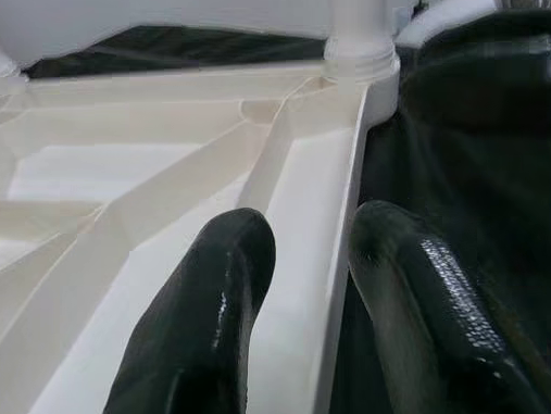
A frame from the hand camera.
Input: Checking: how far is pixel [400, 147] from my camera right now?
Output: Somewhere near 27 centimeters.
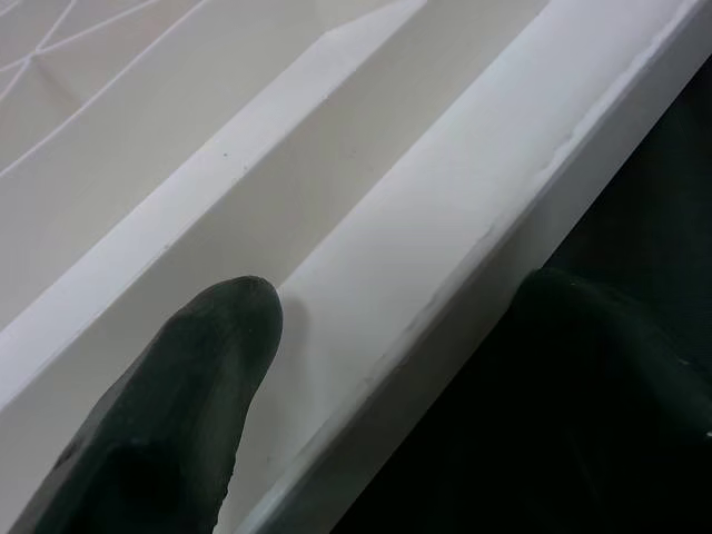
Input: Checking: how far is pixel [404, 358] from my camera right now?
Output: Somewhere near 7 centimeters.
